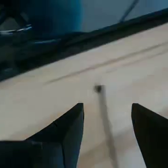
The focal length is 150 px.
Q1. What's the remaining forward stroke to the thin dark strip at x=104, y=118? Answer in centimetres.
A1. roughly 3.3 cm

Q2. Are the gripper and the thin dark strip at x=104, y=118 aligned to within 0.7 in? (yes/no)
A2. no

